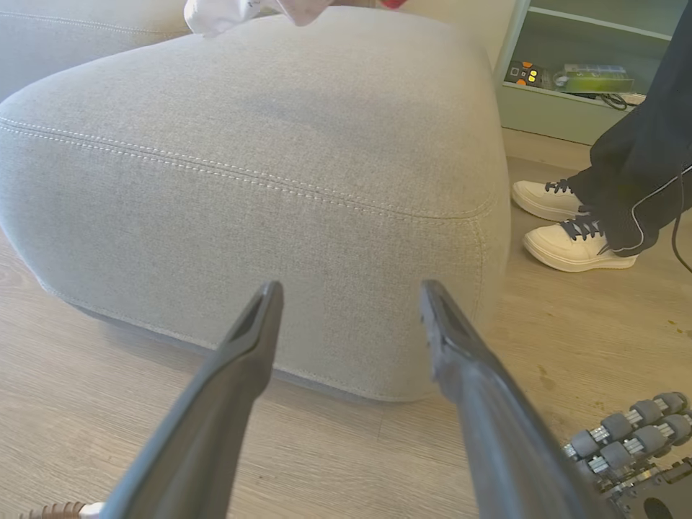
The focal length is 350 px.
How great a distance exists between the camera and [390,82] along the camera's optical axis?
401 mm

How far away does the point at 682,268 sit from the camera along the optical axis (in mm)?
811

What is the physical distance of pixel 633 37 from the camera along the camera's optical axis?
1.185 metres

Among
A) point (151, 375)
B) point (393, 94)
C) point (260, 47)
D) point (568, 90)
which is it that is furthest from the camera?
point (568, 90)

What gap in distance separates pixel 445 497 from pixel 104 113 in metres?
0.554

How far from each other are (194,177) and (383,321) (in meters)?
0.201

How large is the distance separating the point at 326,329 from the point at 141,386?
1.098ft

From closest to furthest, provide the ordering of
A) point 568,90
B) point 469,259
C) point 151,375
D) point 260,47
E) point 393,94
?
point 469,259 → point 393,94 → point 260,47 → point 151,375 → point 568,90

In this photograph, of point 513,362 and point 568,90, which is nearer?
point 513,362

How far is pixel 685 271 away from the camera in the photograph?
2.635ft

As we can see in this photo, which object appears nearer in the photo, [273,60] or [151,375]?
[273,60]

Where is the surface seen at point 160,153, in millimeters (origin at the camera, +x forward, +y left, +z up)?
(303, 158, 91)

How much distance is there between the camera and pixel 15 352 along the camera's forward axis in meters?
0.523

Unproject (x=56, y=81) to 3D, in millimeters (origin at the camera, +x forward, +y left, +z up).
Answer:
(366, 304, 188)

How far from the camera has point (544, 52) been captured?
4.231 ft

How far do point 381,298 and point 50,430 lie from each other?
46.8 cm

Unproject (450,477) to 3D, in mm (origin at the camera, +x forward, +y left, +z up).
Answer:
(444, -131, -276)

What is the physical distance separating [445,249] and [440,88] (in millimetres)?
249

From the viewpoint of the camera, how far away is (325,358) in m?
0.365

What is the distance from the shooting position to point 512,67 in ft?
4.376

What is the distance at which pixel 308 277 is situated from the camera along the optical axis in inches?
11.94

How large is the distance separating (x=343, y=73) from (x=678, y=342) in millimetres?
790

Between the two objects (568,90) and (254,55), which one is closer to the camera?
(254,55)
